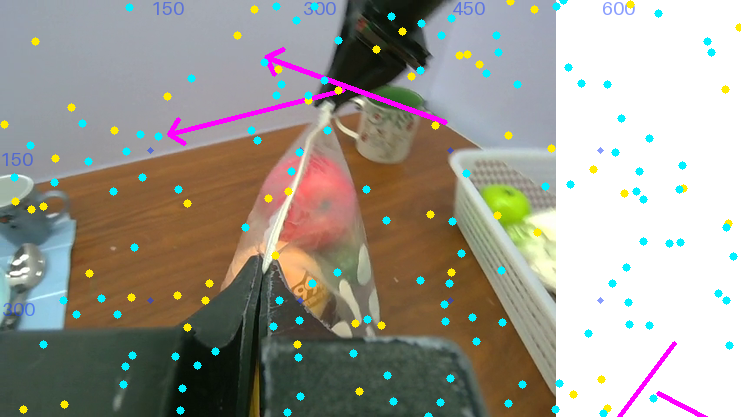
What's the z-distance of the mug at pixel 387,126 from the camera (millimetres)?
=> 590
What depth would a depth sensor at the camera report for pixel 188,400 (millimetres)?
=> 39
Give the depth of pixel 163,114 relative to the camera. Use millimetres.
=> 602
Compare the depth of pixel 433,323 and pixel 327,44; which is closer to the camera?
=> pixel 433,323
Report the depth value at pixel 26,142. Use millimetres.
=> 538
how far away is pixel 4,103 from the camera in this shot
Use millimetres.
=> 493
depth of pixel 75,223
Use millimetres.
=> 511
